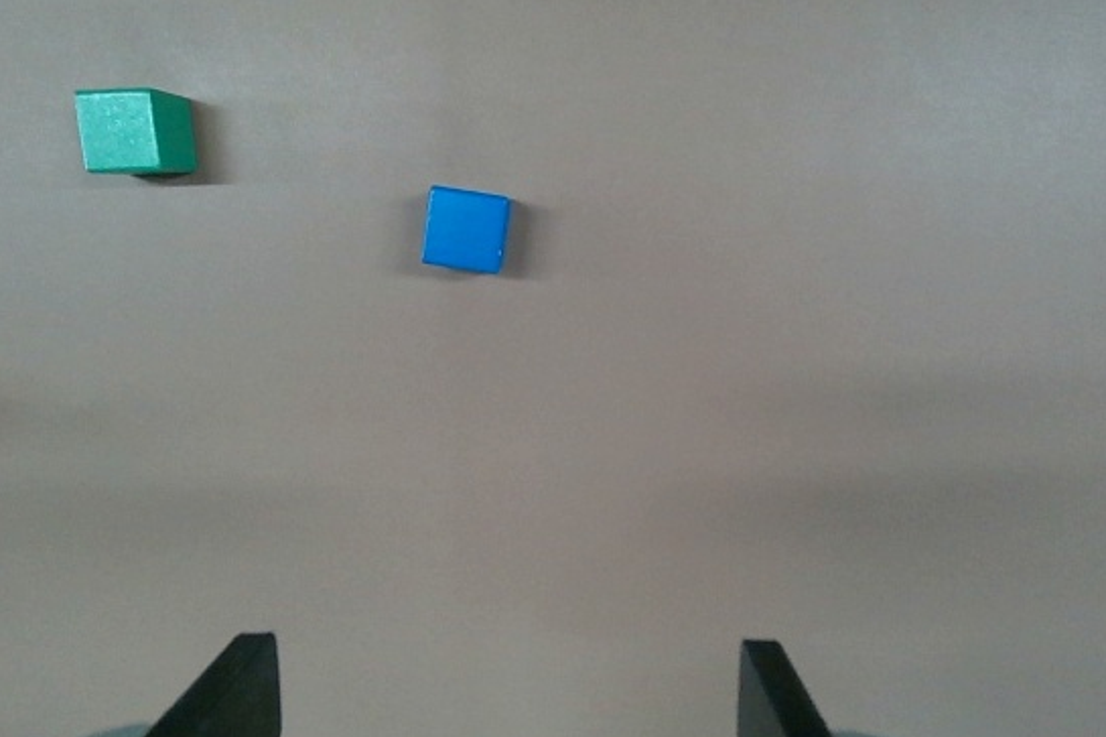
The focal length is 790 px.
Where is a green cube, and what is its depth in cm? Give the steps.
Location: (134, 130)
Opposite edges: (135, 90), (135, 175)
Span in pixels = 175 - 90 = 85 px
Physical span ≈ 5.2 cm
Distance = focal length · physical span / span in pixels = 790 · 5.2 / 85 = 48.3 cm
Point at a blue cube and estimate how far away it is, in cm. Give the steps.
Location: (465, 228)
Opposite edges: (425, 224), (507, 237)
Span in pixels = √((507 - 425)² + (237 - 224)²) = 83 px
Physical span ≈ 5.3 cm
Distance = focal length · physical span / span in pixels = 790 · 5.3 / 83 = 50.4 cm
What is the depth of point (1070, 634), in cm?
60.1
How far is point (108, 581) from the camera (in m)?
0.599
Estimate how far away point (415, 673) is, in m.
0.612
